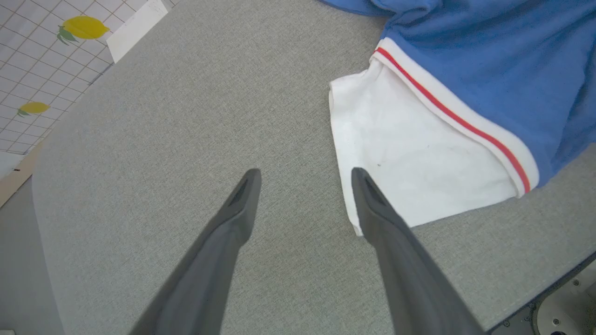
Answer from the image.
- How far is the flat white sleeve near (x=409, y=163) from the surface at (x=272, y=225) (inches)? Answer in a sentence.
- The 3D distance between the flat white sleeve near (x=409, y=163) and the surface at (x=272, y=225) comes to 4.8 in.
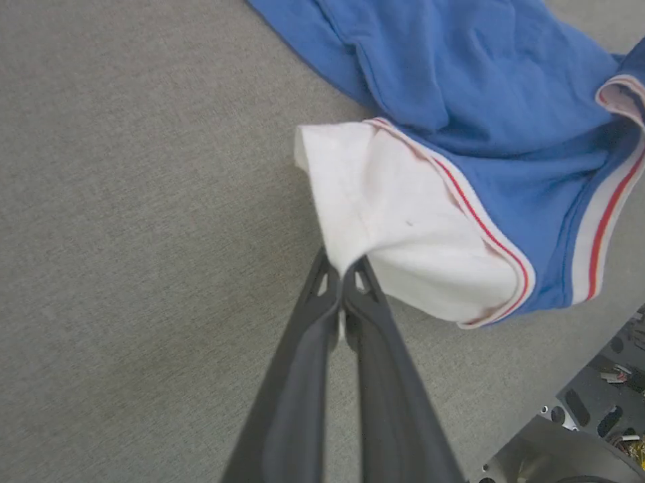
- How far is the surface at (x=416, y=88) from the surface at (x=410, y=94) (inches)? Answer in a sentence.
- The 3D distance between the surface at (x=416, y=88) and the surface at (x=410, y=94) comes to 0.2 in.
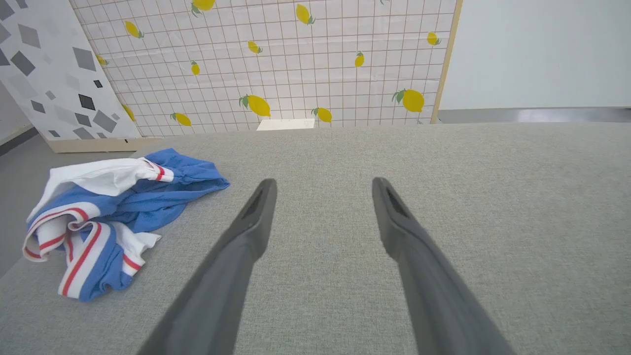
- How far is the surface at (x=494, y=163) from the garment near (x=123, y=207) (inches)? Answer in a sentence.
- The 3D distance between the surface at (x=494, y=163) and the garment near (x=123, y=207) comes to 17.9 in.
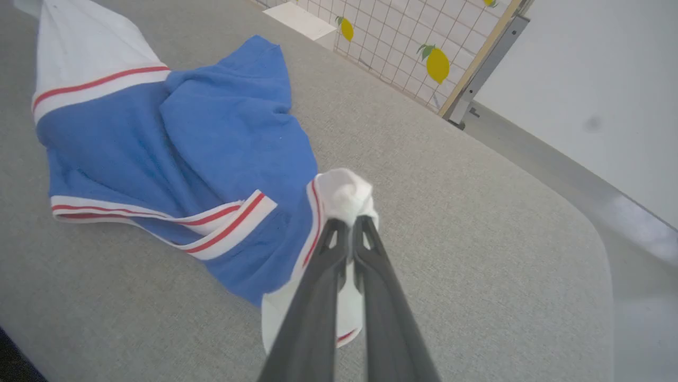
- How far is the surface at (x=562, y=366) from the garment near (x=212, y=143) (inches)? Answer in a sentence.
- The 3D distance between the surface at (x=562, y=366) and the garment near (x=212, y=143) comes to 15.6 in.
